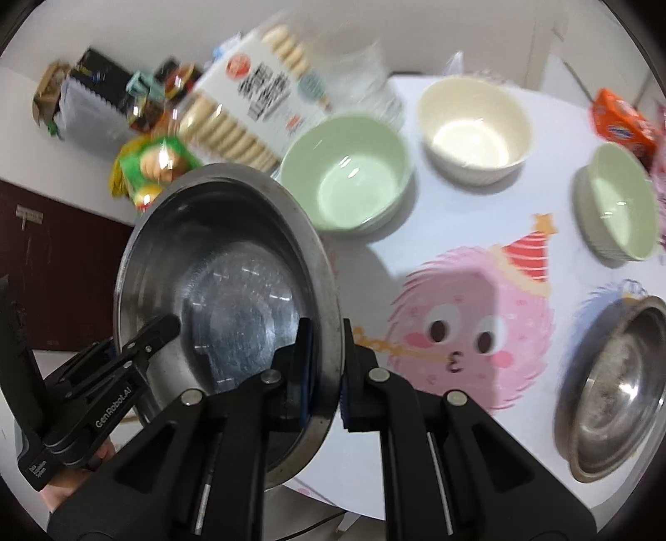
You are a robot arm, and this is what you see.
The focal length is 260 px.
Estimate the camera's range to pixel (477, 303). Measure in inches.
Roughly 7.6 in.
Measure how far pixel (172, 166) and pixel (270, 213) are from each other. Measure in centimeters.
Roughly 15.2 cm.
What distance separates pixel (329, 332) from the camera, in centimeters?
Roughly 9.1 cm.
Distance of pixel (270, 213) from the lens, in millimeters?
Roughly 117 mm.
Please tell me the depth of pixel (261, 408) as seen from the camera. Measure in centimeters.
Roughly 6.3 cm.
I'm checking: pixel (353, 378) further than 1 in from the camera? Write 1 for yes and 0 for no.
1
